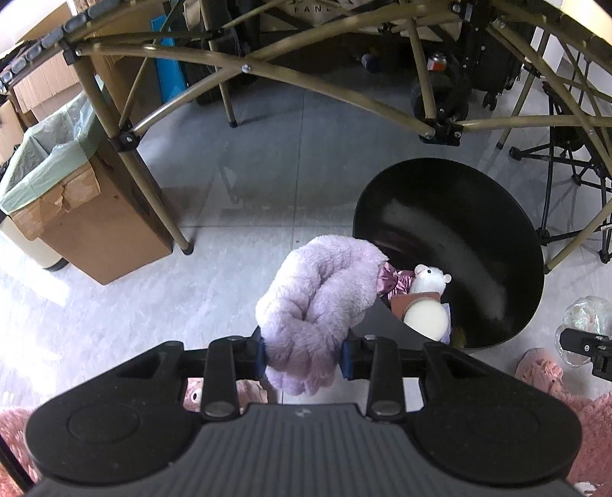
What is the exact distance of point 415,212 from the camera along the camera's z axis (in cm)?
38.7

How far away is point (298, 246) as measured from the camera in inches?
22.34

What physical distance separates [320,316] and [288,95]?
89.9cm

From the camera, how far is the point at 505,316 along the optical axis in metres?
0.266

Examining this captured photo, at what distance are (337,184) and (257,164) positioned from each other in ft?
0.684

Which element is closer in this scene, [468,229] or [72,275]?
[468,229]

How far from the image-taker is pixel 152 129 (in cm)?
81.1

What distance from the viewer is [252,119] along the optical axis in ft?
2.552

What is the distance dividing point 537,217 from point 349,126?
0.585m

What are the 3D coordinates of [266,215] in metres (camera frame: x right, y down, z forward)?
(-0.082, -0.085, 0.606)

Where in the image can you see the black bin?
[497,245]

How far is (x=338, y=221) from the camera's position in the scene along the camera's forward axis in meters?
0.590

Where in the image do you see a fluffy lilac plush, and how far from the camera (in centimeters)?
(318, 302), 13.1 centimeters

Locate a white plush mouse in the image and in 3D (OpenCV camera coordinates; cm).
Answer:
[430,277], at (20.7, 3.7, 43.6)

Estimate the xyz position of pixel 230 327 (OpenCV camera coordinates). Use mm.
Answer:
(-134, 131, 497)

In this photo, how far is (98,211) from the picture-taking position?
0.386m

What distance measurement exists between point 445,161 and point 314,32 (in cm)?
20.5

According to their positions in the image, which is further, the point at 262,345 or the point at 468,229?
the point at 468,229

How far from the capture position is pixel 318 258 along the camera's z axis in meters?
0.149

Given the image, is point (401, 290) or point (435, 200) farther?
point (401, 290)
